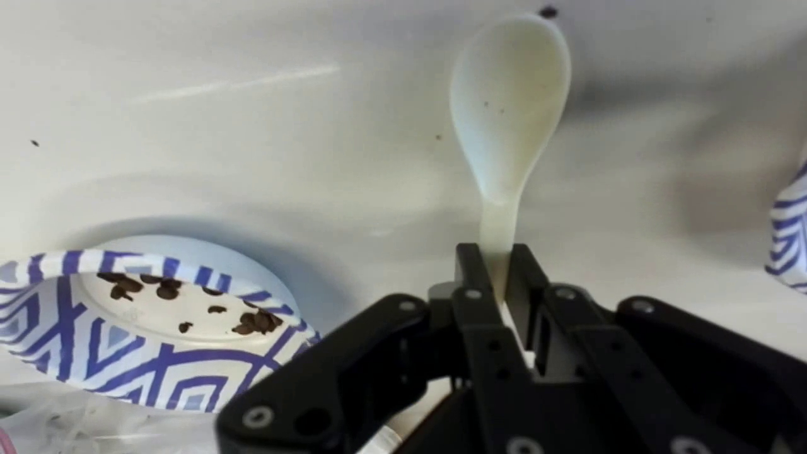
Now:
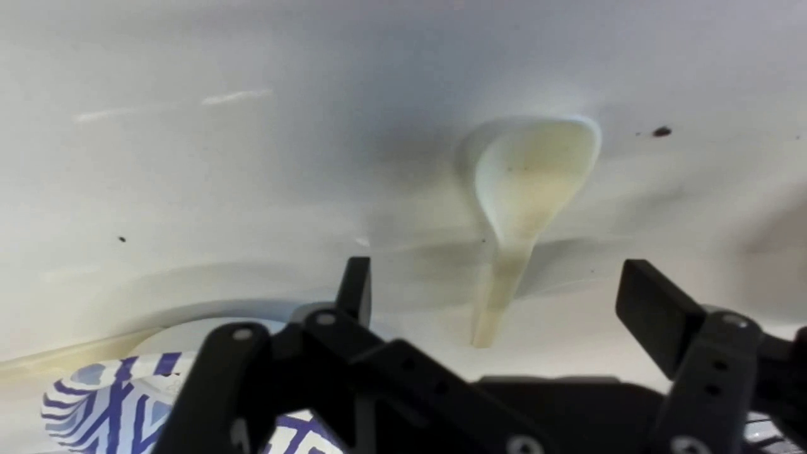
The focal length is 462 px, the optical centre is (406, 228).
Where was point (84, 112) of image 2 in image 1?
out of view
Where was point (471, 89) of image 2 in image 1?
out of view
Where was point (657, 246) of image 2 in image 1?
[585, 162]
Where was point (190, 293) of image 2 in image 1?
[118, 208]
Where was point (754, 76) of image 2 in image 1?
out of view
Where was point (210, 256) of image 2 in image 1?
[125, 165]
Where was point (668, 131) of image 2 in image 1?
[555, 11]
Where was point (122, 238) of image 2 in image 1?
[35, 142]
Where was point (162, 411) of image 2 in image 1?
[121, 336]
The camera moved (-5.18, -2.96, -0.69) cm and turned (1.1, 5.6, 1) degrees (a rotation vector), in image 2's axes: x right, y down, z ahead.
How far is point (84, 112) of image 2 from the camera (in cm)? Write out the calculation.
In image 1: out of view, so can't triangulate
Depth ≈ 12.6 cm
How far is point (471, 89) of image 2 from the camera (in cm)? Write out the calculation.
In image 1: out of view, so can't triangulate
Depth ≈ 12.8 cm
